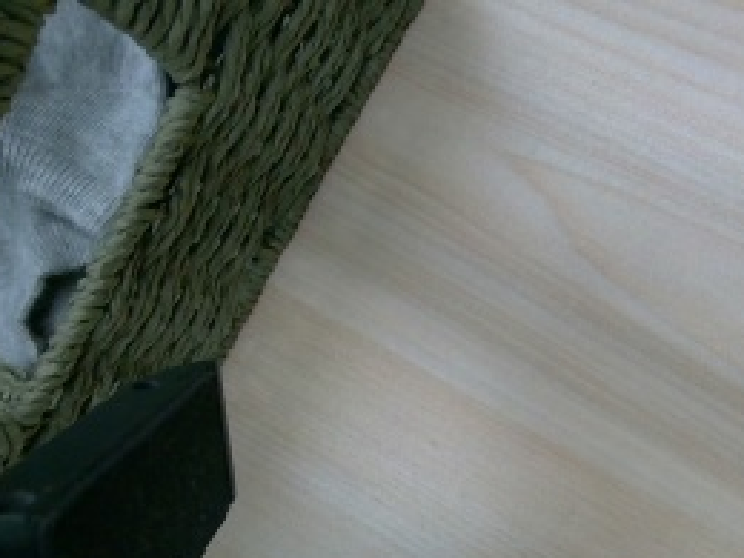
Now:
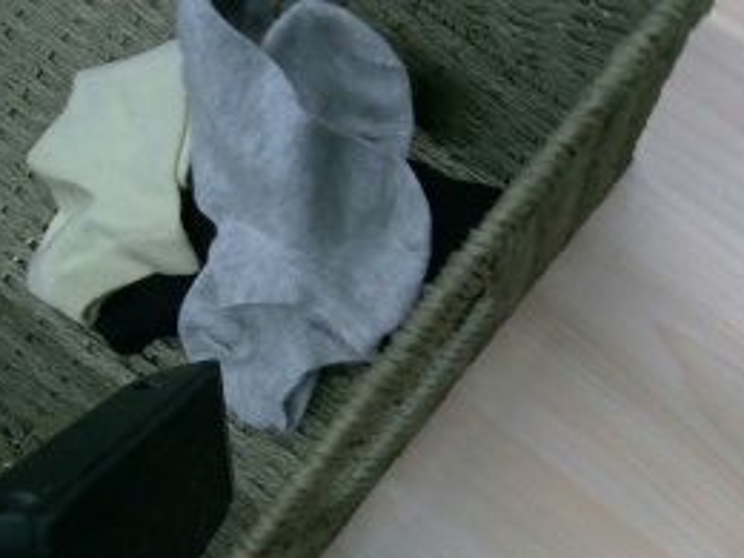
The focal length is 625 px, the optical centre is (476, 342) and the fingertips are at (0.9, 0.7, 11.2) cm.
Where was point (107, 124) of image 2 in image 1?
out of view
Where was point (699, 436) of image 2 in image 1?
[583, 288]
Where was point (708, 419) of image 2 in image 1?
[591, 264]
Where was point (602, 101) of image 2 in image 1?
out of view
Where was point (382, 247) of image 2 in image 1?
[117, 101]
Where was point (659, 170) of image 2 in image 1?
out of view
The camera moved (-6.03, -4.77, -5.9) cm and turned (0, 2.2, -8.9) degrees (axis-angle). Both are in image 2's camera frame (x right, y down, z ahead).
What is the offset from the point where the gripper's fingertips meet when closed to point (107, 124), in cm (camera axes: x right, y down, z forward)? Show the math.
In image 1: out of view, so can't triangulate
Depth by eye ≈ 23.8 cm
Right of the camera ≈ -14.2 cm
Down from the camera ≈ -8.4 cm
From the fingertips = (right, down, depth) − fingertips = (-14.2, -8.4, 23.8) − (0.9, 0.7, 11.2) = (-15.1, -9.1, 12.6) cm
Between the fingers? no
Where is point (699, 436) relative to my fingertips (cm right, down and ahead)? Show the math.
In image 1: (583, 288)
Lens distortion: small
Without the rotation = (583, 288) rotated by (0, -2.2, 8.9) degrees = (566, 304)
Disparity in x = 566 − 699 = -133 px
Pixels from centre = 566 − 476 = 90 px
Depth = (focal length × move right − pixels from centre × move ahead) ÷ disparity = (625 × (-6.03) − 90 × (-5.9)) ÷ (-133) = (-3768.75 − (-531)) ÷ (-133) = -3237.75 ÷ (-133) = 24.3 cm
Right of the camera = (x − centre x) × depth ÷ focal length = (699 − 476) × 24.3 ÷ 625 = 8.7 cm
Down from the camera = (y − centre y) × depth ÷ focal length = (436 − 342) × 24.3 ÷ 625 = 3.7 cm
From the fingertips = (right, down, depth) − fingertips = (8.7, 3.7, 24.3) − (0.9, 0.7, 11.2) = (7.8, 3.0, 13.1) cm
Between the fingers? no
